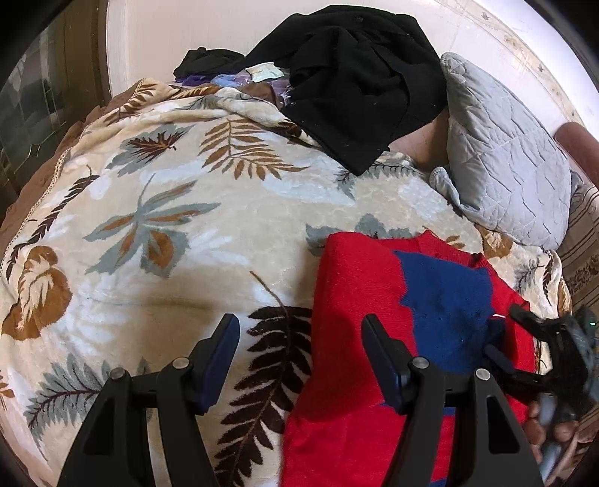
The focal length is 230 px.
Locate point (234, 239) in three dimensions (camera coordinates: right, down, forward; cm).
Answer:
(-6.3, -1.9, 21.9)

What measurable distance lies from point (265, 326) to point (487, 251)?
0.40 meters

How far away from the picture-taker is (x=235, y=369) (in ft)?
0.51

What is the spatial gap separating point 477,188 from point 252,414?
45.3 cm

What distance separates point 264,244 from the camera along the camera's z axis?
224 millimetres

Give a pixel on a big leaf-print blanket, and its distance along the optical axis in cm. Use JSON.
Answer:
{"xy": [157, 224], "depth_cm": 21.0}

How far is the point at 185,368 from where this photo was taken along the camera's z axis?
65 millimetres

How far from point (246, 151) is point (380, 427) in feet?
1.17

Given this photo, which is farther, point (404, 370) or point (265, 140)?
point (265, 140)

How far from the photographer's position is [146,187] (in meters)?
0.23

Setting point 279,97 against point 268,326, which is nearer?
point 268,326

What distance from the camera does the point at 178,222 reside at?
215 millimetres

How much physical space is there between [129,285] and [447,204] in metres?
0.48

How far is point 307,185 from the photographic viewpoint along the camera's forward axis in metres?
0.29

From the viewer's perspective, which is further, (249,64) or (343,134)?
(249,64)

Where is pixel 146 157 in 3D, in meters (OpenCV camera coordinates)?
(-0.228, -0.152, 0.265)

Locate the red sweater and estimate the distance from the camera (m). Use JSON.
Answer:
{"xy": [359, 277], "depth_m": 0.191}

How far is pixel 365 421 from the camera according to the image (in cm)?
14.1

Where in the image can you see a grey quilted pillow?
[505,157]

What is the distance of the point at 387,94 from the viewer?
1.034ft
